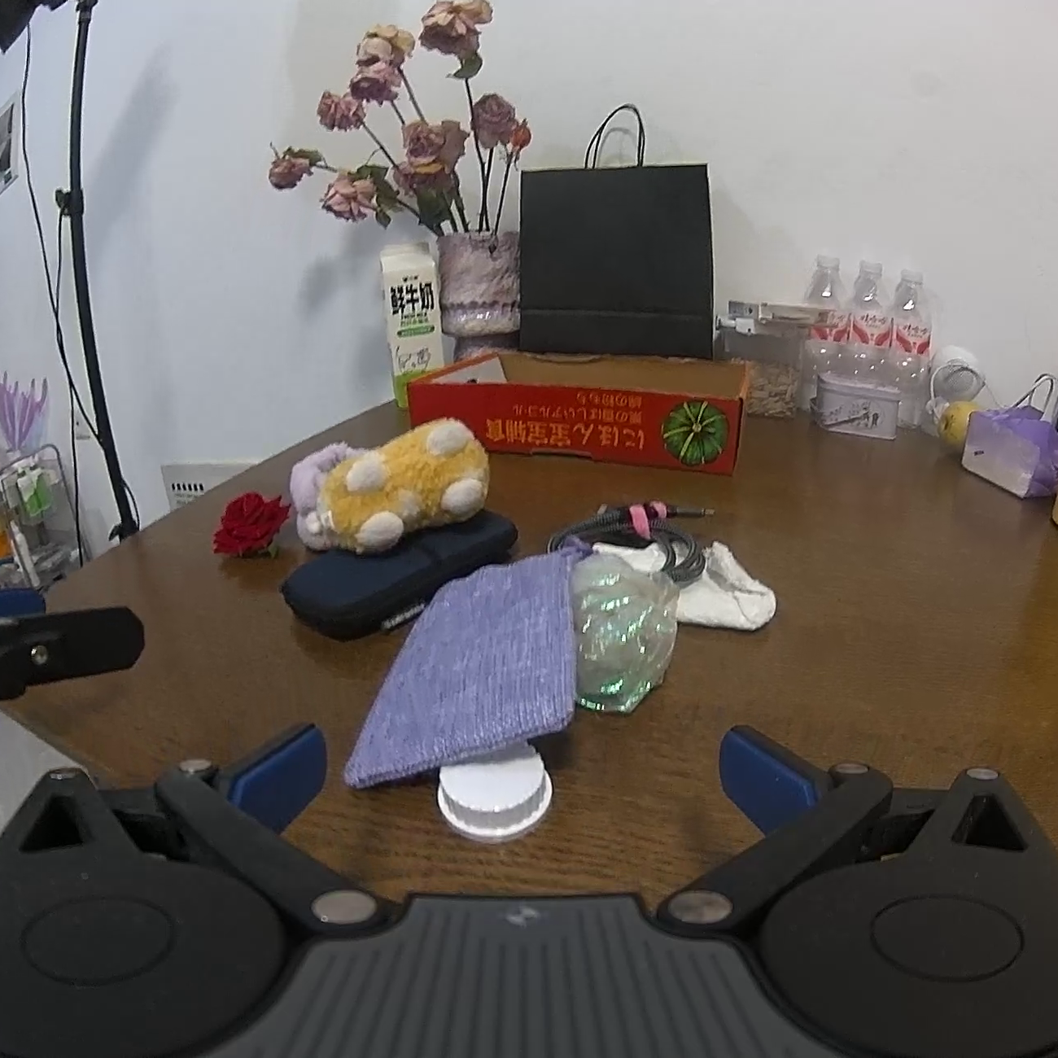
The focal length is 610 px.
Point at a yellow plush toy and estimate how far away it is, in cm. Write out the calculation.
Pixel: (426, 479)
Edge pixels: (376, 449), (407, 532)
Size in the image = sqrt((407 - 376)^2 + (532 - 449)^2) = 89 px
True size ≈ 4.9 cm
Distance from the camera = focal length * true size / size in the image = 610 * 4.9 / 89 = 33.6 cm
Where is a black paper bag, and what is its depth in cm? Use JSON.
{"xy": [615, 247], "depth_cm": 66.9}
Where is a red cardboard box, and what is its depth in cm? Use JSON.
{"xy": [615, 409], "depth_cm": 51.4}
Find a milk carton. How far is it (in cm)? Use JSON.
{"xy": [412, 303], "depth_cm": 74.0}
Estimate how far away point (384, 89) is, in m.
0.523
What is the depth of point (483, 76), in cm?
67.4
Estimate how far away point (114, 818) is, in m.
0.063
